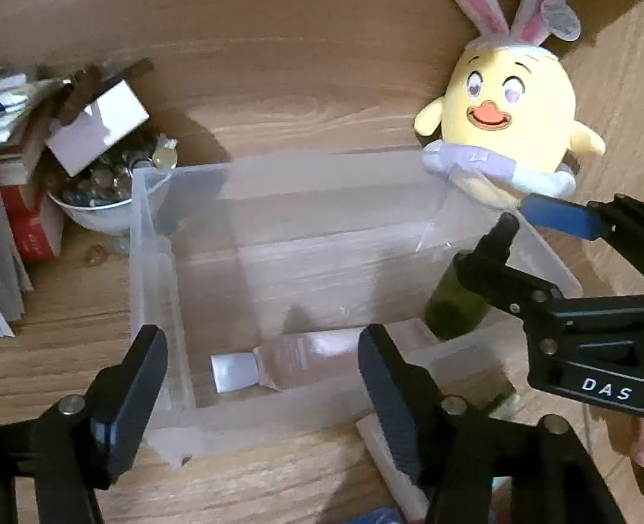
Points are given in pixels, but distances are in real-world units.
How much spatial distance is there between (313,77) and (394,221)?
0.16 m

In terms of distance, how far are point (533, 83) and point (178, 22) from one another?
0.32 metres

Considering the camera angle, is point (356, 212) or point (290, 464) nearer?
point (290, 464)

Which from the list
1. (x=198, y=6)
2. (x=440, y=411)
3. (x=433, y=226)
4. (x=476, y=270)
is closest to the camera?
(x=440, y=411)

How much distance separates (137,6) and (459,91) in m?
0.31

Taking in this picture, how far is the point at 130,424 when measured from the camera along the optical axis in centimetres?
7.3

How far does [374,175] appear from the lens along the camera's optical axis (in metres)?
0.28

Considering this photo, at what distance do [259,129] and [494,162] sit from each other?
22.6cm

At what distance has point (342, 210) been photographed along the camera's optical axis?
297 millimetres

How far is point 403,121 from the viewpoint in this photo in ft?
1.35

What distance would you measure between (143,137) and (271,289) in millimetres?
162

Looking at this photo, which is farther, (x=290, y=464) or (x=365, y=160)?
(x=365, y=160)

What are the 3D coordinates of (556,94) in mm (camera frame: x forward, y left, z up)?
(281, -235, 153)

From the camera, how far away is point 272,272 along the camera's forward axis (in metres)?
0.27

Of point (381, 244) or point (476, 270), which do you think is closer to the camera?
point (476, 270)

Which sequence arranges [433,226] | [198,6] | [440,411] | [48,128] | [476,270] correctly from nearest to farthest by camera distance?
[440,411]
[476,270]
[48,128]
[198,6]
[433,226]

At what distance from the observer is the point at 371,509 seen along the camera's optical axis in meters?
0.17

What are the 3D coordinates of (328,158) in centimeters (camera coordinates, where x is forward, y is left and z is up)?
(25.2, -0.6, 7.2)

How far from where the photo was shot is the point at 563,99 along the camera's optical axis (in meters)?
0.28

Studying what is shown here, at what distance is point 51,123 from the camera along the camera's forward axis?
0.674ft

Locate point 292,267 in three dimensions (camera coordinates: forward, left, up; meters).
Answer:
(0.279, 0.022, -0.004)

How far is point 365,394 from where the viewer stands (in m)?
0.17

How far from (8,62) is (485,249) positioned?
0.38 meters
